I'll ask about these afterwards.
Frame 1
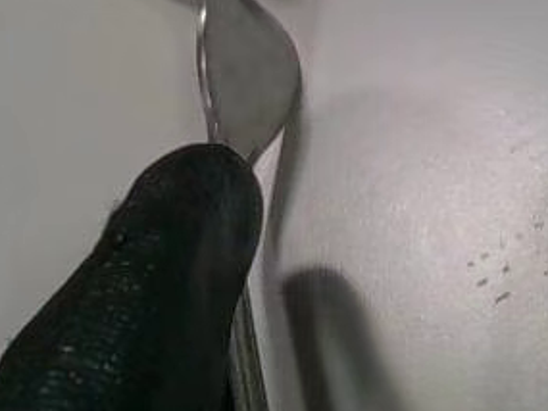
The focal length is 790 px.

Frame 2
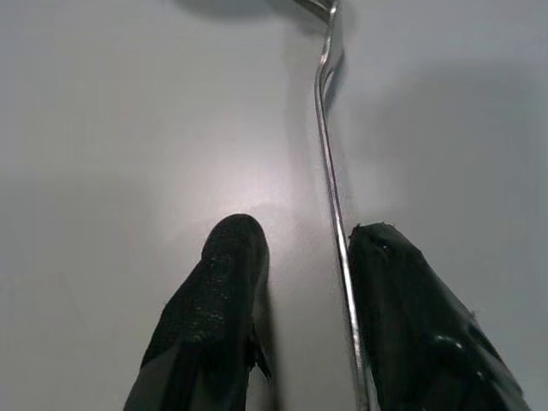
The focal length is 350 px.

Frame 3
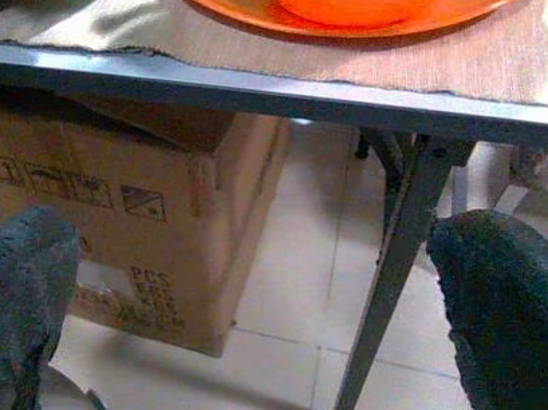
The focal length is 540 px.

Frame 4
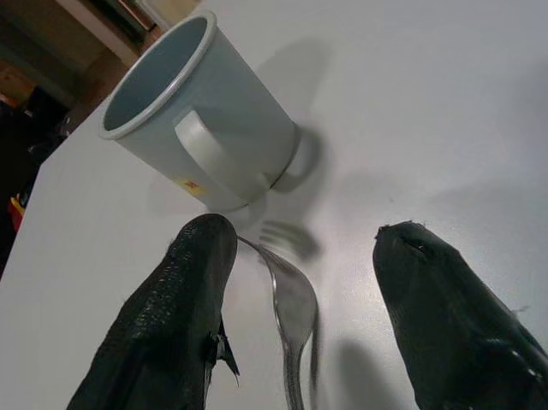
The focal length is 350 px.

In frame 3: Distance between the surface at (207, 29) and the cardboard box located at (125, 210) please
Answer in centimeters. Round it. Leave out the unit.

38

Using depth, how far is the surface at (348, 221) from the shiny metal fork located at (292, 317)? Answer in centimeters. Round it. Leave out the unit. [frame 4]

6

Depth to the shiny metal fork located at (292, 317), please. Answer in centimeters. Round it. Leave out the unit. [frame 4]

15

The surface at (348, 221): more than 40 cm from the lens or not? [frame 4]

No.

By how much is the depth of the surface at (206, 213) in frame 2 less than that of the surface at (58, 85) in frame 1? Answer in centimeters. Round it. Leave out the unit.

6

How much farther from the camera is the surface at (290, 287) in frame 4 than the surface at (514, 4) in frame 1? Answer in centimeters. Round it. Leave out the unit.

2

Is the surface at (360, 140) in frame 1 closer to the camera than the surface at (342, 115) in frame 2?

No.

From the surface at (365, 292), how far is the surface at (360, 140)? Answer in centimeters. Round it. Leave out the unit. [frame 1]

3

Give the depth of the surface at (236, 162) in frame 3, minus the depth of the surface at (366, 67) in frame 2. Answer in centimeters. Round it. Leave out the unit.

51

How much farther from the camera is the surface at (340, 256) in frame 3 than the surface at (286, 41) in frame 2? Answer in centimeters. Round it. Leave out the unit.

85

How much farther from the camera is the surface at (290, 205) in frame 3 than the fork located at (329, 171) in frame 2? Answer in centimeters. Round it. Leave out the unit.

92

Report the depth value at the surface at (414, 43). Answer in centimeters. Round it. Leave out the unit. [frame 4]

21

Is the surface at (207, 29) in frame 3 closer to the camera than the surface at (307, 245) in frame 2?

No.

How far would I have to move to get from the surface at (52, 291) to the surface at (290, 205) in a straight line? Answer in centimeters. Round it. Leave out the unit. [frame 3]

94

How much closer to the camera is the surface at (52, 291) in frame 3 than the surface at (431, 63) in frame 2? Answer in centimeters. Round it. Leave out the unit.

4

